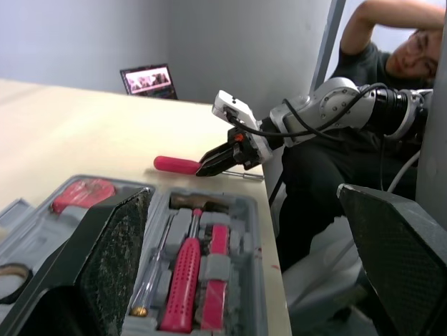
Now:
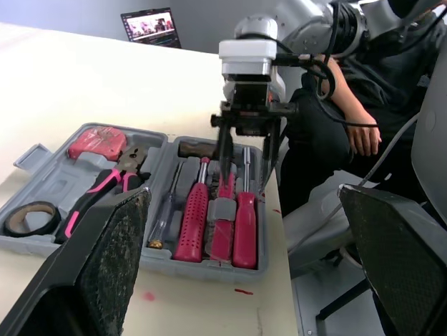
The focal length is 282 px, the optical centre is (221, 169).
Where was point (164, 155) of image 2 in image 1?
[154, 207]
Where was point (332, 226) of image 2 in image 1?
[338, 280]
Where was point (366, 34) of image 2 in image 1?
moved
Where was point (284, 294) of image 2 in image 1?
out of view
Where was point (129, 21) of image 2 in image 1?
[127, 76]
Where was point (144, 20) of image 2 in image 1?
[142, 75]
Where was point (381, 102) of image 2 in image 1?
[375, 147]
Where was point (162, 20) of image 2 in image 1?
[159, 75]
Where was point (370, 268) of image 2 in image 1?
on the gripper
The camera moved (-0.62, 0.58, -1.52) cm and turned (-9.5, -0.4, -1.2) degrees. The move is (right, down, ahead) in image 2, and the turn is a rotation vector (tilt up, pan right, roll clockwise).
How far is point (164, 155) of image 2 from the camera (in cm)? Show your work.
Match in image 1: (154, 207)
Lens distortion: small
With the camera's turn undone = (154, 207) rotated by (9.5, 0.4, 1.2) degrees = (156, 159)
Disparity in x = 156 - 164 = -8 px, too small to triangulate
Depth: about 34.7 cm
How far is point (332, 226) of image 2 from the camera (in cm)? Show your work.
Match in image 1: (338, 280)
Lens distortion: small
With the camera's turn undone = (338, 280) rotated by (9.5, 0.4, 1.2) degrees = (333, 231)
Disparity in y = 231 - 226 = 5 px, too small to triangulate
Depth: about 43.0 cm
